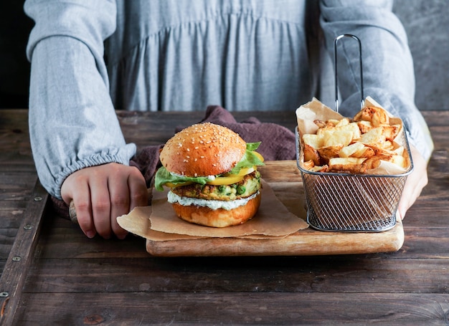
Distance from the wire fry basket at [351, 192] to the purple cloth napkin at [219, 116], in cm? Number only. 34.3
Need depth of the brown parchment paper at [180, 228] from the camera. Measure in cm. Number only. 92.4
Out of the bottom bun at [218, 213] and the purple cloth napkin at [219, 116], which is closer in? bottom bun
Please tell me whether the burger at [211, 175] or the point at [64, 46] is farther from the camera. point at [64, 46]
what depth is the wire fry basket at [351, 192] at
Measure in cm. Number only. 89.7
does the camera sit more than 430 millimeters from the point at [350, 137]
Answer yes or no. yes
